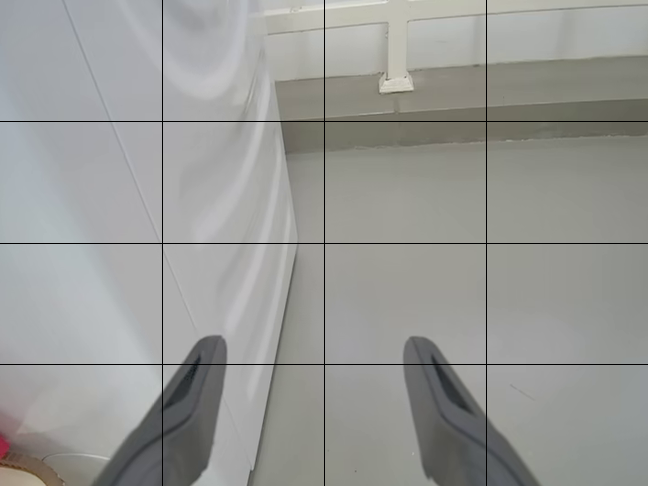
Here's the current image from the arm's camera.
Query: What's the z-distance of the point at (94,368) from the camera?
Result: 0.260 m
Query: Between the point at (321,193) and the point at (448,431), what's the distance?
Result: 0.848 m
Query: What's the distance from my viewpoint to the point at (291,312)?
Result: 0.650 m
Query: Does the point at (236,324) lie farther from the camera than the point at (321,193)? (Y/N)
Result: N
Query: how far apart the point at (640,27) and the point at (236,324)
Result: 1.263 m
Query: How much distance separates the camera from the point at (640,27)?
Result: 1.166 m
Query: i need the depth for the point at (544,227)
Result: 0.762 m
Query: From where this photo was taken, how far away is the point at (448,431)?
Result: 0.079 m
